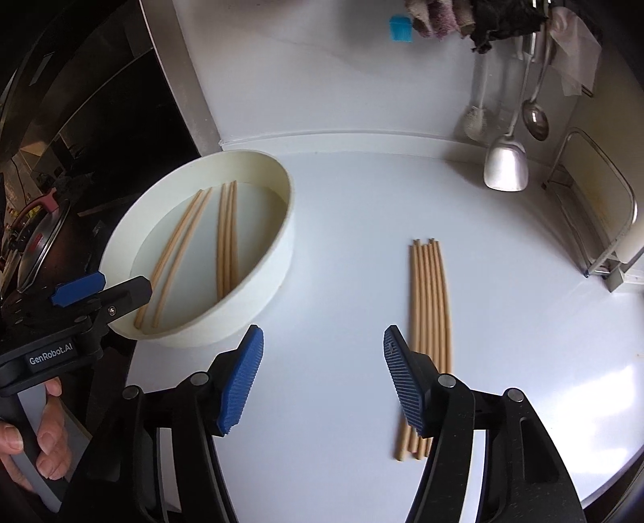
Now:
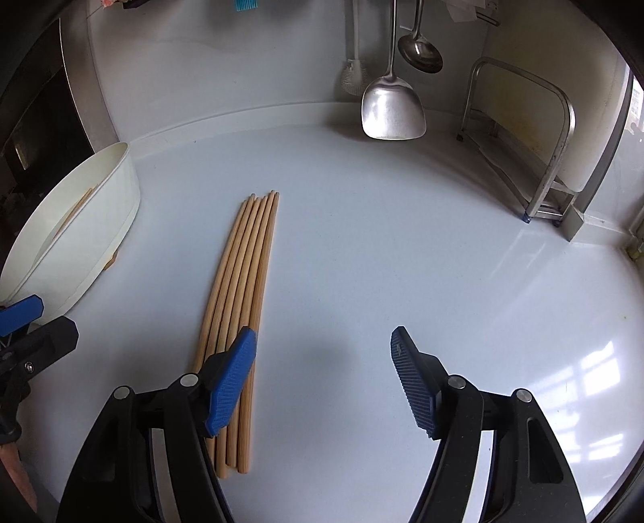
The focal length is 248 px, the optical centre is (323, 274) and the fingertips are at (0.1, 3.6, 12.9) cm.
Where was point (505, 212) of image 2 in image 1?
[572, 267]
